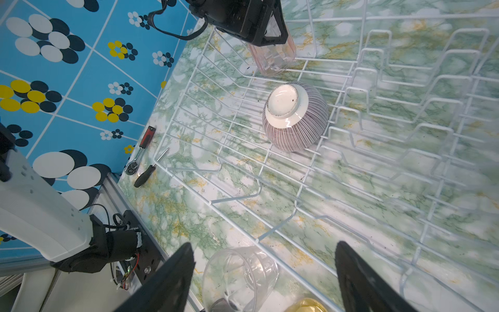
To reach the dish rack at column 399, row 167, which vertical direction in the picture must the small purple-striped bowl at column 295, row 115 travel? Down.
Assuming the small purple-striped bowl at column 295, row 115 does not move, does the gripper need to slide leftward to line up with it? No.
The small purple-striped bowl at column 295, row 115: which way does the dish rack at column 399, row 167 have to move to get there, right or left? Left.
